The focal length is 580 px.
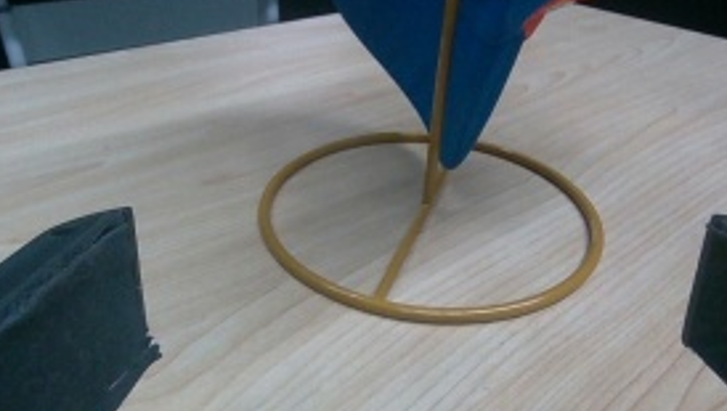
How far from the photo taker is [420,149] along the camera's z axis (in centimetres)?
33.7

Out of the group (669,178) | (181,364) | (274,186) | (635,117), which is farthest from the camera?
(635,117)

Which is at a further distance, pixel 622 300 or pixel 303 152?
pixel 303 152

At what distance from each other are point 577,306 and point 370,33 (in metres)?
0.159

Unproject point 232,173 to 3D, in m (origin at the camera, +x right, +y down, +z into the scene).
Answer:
(-0.070, -0.017, 0.308)

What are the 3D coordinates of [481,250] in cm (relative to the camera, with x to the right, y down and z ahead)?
(5.2, 2.0, 25.2)

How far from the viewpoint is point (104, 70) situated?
0.445 metres

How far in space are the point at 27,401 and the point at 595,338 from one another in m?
0.192

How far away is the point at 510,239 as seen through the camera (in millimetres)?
260

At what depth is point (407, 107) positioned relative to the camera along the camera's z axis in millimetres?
394

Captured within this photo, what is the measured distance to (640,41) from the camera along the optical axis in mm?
549

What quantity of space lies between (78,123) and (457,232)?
249mm

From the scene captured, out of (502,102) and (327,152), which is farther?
(502,102)

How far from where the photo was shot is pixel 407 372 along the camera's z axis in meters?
0.193

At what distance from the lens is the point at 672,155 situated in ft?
1.120

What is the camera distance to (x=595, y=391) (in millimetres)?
187

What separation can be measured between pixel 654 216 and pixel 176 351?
227 mm

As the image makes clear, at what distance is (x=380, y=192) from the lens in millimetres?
294

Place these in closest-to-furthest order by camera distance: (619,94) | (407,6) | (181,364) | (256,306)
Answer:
(181,364)
(256,306)
(407,6)
(619,94)

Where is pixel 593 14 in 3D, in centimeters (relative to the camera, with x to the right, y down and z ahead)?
(25.5, -21.2, 64.2)

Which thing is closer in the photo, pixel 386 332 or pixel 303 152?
pixel 386 332

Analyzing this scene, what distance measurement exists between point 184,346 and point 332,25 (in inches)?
17.18

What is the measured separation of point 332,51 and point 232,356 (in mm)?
354
